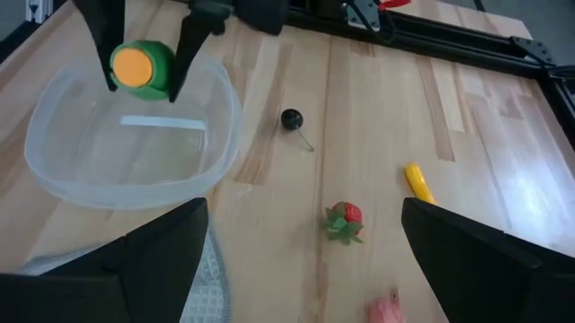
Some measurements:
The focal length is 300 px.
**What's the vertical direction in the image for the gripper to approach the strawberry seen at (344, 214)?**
down

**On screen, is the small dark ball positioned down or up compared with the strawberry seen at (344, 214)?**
up

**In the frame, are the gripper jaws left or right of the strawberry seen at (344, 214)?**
left

